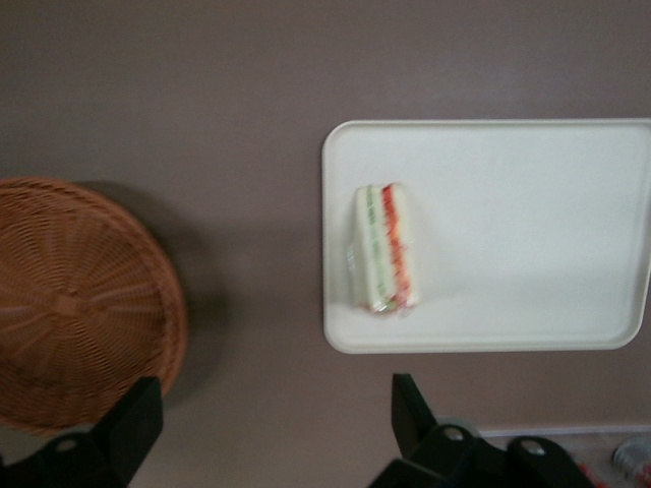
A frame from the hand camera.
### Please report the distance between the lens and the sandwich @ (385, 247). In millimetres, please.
395 millimetres

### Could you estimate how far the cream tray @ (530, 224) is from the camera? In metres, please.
0.451 metres

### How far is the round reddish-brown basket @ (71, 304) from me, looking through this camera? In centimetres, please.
45.4 centimetres

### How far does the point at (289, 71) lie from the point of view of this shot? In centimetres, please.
41.7 centimetres

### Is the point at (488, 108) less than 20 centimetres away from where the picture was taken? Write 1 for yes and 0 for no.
0

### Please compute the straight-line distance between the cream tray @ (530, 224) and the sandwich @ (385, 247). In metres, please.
0.186 metres

